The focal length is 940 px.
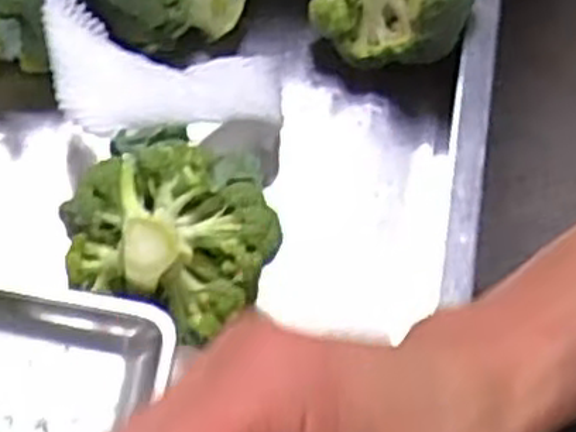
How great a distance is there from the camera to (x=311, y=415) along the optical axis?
0.25m

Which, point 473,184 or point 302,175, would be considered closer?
point 473,184

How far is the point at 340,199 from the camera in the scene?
0.88 metres

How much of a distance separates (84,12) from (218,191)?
15.3cm

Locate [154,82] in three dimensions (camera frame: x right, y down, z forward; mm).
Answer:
(-81, -81, 567)

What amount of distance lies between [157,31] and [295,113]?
0.21 m

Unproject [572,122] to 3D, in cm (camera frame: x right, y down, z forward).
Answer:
(47.6, -16.3, 169.3)

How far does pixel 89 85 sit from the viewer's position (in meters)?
0.55

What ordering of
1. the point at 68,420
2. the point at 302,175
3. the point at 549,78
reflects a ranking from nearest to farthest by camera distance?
1. the point at 68,420
2. the point at 302,175
3. the point at 549,78

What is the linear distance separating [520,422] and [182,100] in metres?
0.33

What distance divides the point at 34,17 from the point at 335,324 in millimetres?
456

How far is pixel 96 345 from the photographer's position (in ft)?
1.47

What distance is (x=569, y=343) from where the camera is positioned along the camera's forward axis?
1.014 feet

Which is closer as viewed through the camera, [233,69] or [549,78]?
[233,69]

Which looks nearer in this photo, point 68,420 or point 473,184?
point 68,420

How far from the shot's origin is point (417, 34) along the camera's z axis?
63.6cm

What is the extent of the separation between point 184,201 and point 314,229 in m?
0.39

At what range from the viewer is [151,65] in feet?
1.87

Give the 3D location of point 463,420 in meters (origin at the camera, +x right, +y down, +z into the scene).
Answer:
(0.047, 0.056, 0.277)

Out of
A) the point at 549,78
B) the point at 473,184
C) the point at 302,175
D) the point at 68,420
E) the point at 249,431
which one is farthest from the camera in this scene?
the point at 549,78

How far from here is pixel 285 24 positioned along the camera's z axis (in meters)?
0.72

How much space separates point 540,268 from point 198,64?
1.012 ft

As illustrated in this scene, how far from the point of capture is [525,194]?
1.63 m
